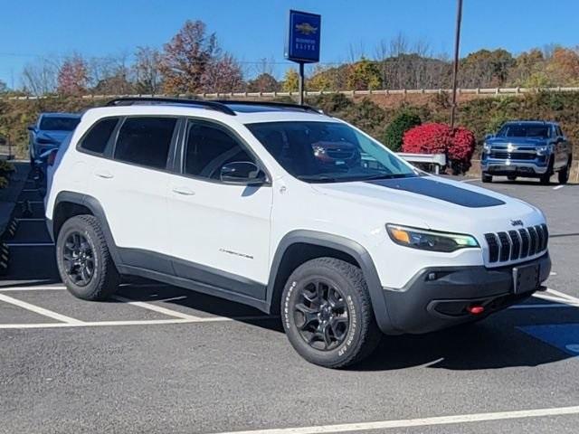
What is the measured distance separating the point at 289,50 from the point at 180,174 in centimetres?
1732

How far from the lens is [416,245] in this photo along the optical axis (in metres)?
4.82

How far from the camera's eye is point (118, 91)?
208ft

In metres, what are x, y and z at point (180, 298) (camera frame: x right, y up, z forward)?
(-1.07, -0.80, 7.34)

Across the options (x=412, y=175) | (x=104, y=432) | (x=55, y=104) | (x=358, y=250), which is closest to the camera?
(x=104, y=432)

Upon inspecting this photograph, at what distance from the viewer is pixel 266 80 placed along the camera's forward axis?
68.9 metres

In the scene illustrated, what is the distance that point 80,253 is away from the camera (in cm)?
707

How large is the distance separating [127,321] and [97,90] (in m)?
61.8

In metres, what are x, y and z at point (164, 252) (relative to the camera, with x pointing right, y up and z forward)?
(-1.05, -0.30, 6.25)

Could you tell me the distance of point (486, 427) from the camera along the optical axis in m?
4.31

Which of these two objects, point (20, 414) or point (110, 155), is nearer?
point (20, 414)

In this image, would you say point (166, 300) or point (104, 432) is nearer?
point (104, 432)

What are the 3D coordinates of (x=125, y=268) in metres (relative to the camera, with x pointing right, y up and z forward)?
(-1.47, -0.46, 6.67)

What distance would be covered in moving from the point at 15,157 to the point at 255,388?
101ft

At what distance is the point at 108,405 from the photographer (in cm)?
450

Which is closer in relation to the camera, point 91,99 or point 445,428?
point 445,428

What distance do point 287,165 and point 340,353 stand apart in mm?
1472

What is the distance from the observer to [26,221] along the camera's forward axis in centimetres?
1224

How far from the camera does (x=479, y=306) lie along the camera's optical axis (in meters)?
4.96

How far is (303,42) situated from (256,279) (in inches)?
751

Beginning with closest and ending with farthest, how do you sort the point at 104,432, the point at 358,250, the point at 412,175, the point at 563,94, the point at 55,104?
the point at 104,432 < the point at 358,250 < the point at 412,175 < the point at 563,94 < the point at 55,104

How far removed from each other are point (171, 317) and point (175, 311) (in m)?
0.23

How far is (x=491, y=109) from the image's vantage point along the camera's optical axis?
159 ft
